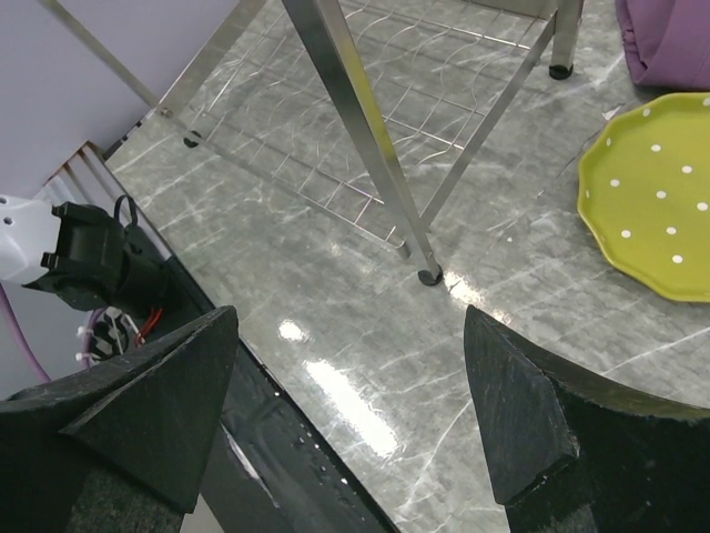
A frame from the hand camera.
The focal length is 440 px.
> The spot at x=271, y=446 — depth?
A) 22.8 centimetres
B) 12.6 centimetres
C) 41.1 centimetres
C)
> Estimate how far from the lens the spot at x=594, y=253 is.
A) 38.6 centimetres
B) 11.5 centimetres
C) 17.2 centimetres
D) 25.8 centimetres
A)
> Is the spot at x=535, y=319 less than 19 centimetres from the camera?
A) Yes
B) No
B)
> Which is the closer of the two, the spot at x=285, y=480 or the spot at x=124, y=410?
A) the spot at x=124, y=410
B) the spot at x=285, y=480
A)
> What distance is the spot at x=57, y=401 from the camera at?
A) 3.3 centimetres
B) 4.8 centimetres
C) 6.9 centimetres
C)
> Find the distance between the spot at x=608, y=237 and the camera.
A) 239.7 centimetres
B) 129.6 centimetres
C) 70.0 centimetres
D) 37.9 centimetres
D)
